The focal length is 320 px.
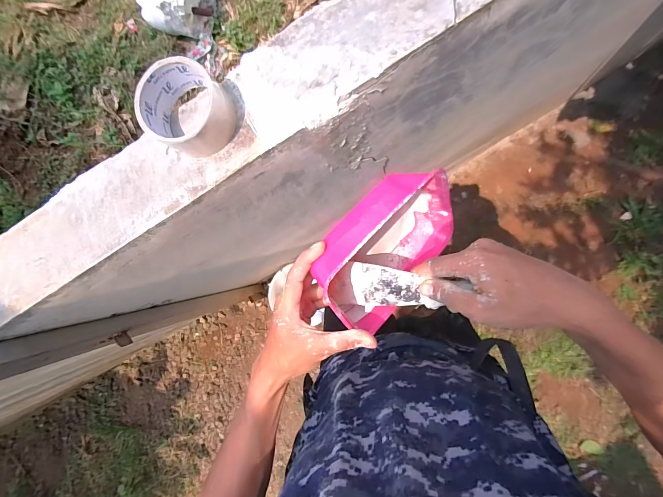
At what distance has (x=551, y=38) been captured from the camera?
19.52 inches

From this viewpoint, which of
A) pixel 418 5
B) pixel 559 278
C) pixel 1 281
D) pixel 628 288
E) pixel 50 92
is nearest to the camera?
pixel 559 278

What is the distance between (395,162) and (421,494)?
56.6 centimetres

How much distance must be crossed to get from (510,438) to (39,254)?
548mm

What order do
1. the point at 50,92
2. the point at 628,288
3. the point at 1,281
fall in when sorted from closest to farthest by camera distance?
the point at 1,281, the point at 628,288, the point at 50,92

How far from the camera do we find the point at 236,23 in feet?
4.508

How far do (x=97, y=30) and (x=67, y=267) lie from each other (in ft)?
5.339

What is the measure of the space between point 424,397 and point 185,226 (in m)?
0.343

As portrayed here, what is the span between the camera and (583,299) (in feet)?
0.810

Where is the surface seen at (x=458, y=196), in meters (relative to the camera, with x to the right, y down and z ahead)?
(0.489, -0.199, 1.242)

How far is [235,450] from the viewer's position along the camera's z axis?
1.108 feet

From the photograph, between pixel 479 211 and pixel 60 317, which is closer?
pixel 60 317

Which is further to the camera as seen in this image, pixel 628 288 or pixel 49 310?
pixel 628 288

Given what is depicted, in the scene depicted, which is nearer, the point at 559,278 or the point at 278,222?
the point at 559,278

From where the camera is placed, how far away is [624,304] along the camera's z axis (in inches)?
45.51

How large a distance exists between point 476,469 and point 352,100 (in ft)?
1.154

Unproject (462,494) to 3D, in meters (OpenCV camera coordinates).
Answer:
(0.090, 0.169, 0.221)

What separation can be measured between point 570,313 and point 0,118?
203.9cm

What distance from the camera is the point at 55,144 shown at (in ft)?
4.792

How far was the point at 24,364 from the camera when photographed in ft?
1.571

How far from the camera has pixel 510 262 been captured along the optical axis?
0.846 ft

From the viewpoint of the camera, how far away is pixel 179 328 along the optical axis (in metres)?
1.314

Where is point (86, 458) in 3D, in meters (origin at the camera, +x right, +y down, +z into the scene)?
(-1.065, 0.913, 1.391)
